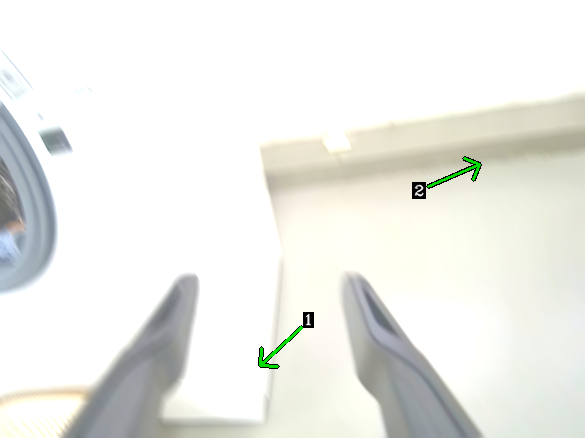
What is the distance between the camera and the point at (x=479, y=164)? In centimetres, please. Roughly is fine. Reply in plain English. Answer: Measured from the camera, the point at (x=479, y=164) is 117 centimeters away.
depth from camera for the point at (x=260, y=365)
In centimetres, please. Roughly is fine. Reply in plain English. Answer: From the viewpoint of this photo, the point at (x=260, y=365) is 55 centimeters away.
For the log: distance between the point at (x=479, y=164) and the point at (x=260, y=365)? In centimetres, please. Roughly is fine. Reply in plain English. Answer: The estimated distance from the point at (x=260, y=365) to the point at (x=479, y=164) is 96 centimeters.
